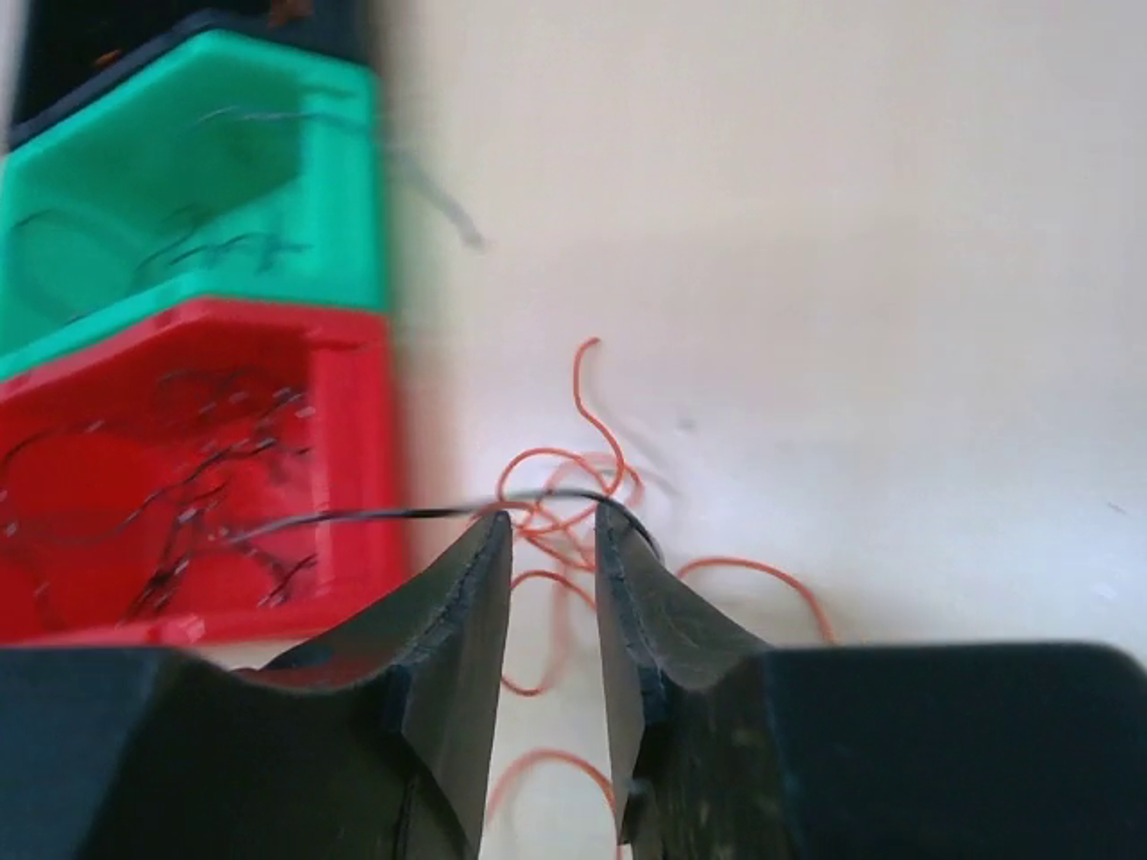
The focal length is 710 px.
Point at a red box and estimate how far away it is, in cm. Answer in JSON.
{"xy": [221, 420], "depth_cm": 33.0}
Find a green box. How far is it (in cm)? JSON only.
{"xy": [221, 174], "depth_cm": 34.7}
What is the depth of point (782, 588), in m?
0.22
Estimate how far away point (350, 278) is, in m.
0.28
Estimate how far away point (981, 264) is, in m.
0.22
